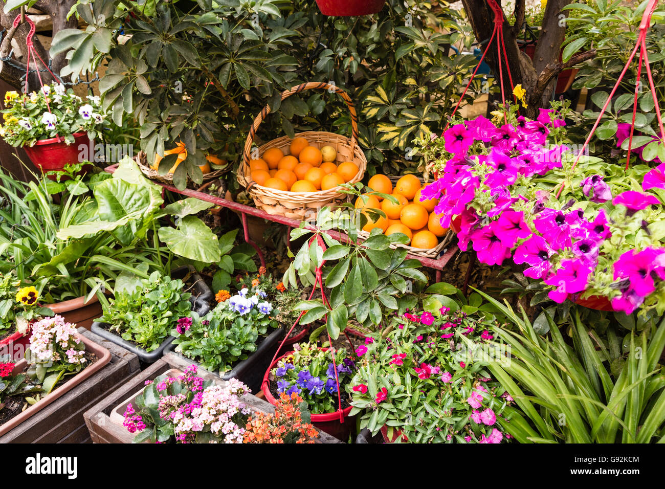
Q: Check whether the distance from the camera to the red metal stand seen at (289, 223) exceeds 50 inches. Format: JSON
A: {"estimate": true}
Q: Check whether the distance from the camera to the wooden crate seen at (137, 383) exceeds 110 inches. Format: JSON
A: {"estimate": false}
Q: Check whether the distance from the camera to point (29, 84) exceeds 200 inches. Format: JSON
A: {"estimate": false}
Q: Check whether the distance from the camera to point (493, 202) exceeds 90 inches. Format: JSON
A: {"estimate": false}
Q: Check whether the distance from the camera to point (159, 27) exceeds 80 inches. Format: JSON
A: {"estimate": false}
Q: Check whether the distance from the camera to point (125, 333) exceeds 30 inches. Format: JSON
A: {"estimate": true}
